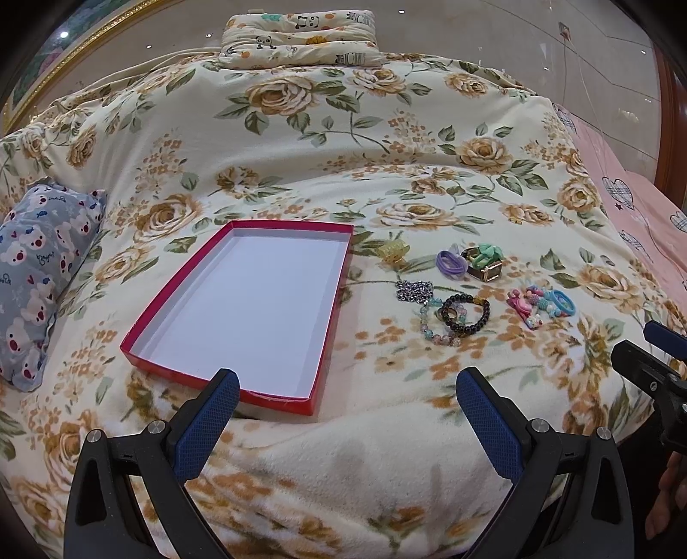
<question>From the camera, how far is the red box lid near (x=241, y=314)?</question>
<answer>About 28.5 cm.</answer>
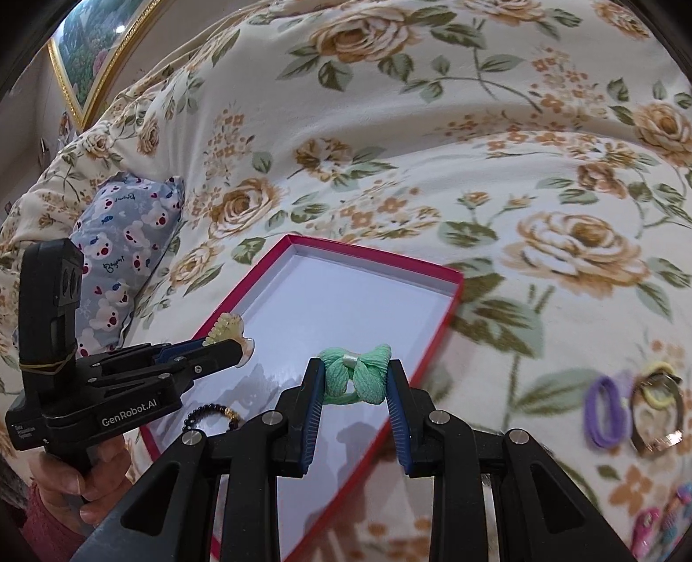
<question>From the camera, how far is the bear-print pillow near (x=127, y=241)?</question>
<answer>About 47.7 cm.</answer>
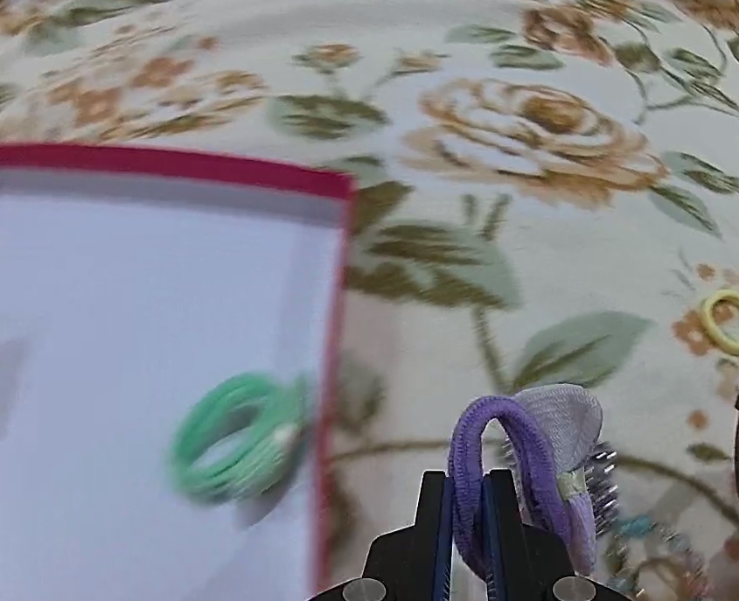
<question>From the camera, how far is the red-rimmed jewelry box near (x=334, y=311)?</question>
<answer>About 20.3 cm.</answer>
